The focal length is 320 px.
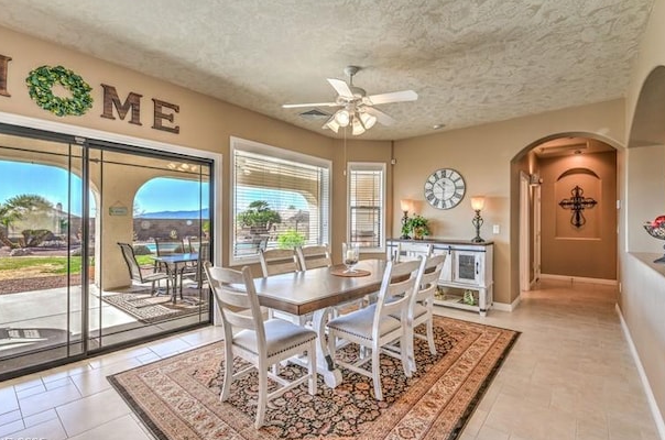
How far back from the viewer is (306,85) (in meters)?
3.68

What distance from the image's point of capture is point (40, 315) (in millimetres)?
3059

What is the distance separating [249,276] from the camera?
1994 millimetres

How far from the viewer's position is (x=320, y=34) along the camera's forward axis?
2.65 m

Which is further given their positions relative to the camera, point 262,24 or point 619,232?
point 619,232

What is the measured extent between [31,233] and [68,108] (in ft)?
3.86

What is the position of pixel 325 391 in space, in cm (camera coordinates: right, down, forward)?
(-5, 133, 251)

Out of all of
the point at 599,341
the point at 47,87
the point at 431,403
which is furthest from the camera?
the point at 599,341

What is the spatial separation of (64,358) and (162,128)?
2.42 meters

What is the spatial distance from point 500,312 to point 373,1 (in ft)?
14.2

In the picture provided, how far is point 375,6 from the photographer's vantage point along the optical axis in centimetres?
229

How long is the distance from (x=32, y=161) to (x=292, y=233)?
3146 mm

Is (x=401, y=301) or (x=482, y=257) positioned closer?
(x=401, y=301)

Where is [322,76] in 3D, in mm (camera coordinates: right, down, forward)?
(-106, -1513, 3437)

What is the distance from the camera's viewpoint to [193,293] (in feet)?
13.5

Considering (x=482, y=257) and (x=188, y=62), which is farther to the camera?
(x=482, y=257)

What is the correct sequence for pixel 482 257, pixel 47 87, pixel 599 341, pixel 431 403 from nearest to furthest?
1. pixel 431 403
2. pixel 47 87
3. pixel 599 341
4. pixel 482 257

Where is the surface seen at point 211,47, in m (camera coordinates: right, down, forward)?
(-1.07, -1.53, 2.92)

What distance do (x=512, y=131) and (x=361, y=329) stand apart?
3.91 meters

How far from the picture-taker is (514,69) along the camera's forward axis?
126 inches

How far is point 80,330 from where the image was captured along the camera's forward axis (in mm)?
3179

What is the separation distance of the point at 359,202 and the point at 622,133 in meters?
3.77

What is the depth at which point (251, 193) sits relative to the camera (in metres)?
4.62
